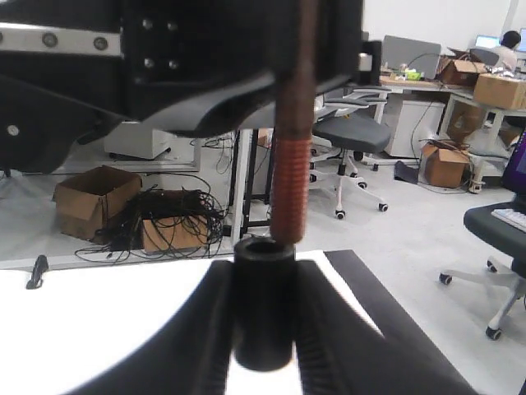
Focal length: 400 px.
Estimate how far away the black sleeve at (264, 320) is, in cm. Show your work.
Real size ≈ 3.5 cm
Edge pixels: (264, 237), (264, 371)
Size in the image = 371 − 237 = 134 px
Distance = focal length × real size / size in the image = 400 × 3.5 / 134 = 10.4 cm
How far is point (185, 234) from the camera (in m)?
1.959
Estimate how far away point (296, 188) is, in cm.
10.0
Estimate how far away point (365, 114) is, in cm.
343.5
